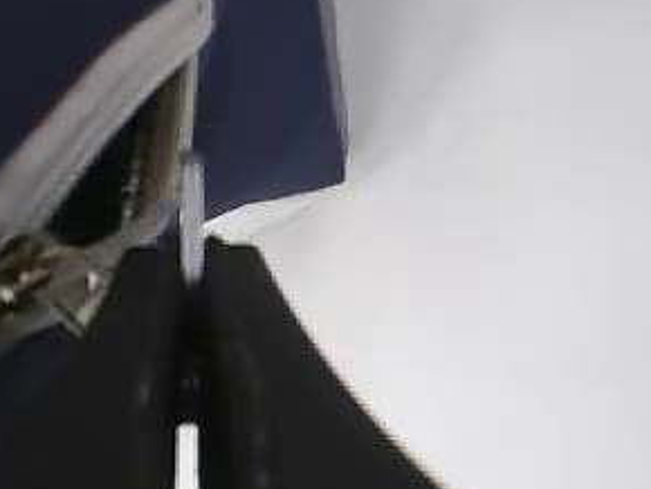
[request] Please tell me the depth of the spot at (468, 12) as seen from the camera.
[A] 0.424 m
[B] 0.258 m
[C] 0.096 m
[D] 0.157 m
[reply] [B] 0.258 m
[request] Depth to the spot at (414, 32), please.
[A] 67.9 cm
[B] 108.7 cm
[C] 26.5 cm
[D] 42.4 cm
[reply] [C] 26.5 cm
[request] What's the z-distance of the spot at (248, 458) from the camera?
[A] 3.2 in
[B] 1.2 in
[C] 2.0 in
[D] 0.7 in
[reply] [A] 3.2 in
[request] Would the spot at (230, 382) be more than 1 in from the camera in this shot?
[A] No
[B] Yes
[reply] [B] Yes
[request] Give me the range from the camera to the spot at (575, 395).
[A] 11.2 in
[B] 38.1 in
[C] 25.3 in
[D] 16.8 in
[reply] [A] 11.2 in
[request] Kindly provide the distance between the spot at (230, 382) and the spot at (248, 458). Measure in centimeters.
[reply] 1.1 cm
